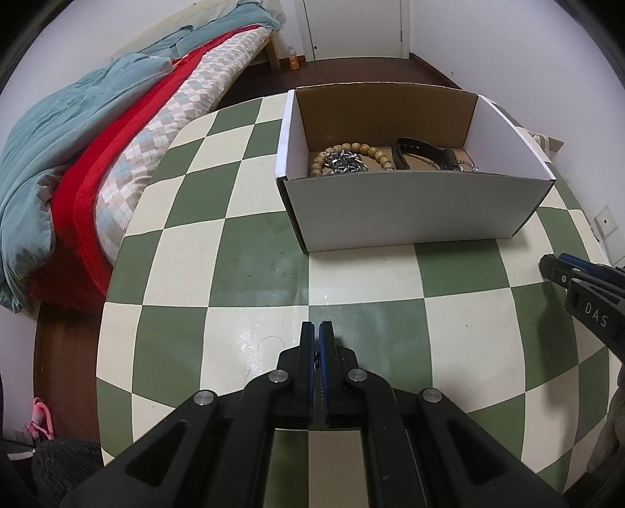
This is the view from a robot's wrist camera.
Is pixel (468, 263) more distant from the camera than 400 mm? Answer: No
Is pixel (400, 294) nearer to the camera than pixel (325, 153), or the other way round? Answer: Pixel (400, 294)
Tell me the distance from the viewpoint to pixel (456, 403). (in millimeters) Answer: 110 mm
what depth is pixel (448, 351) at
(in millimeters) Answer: 126 mm
